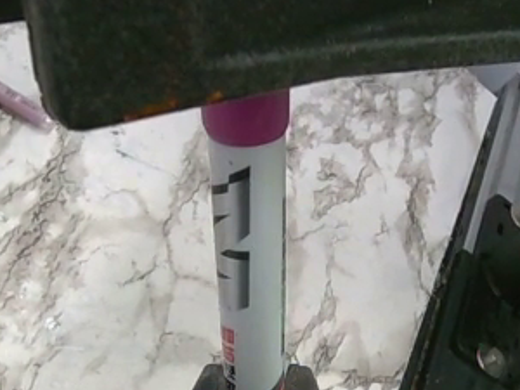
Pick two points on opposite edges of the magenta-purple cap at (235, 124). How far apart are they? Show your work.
True size ≈ 1.0 cm
Opposite edges: (206, 130), (288, 114)
Size in the image = √((288 − 206)² + (130 − 114)²) = 84 px
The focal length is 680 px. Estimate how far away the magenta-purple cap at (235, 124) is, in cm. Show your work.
Depth = focal length × true size ÷ size in the image = 680 × 1.0 ÷ 84 = 8.1 cm
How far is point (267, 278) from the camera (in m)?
0.097
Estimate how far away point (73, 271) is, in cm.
39.3
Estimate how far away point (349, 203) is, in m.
0.545
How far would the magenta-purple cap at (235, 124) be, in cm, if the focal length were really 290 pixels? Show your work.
Depth = focal length × true size ÷ size in the image = 290 × 1.0 ÷ 84 = 3.5 cm
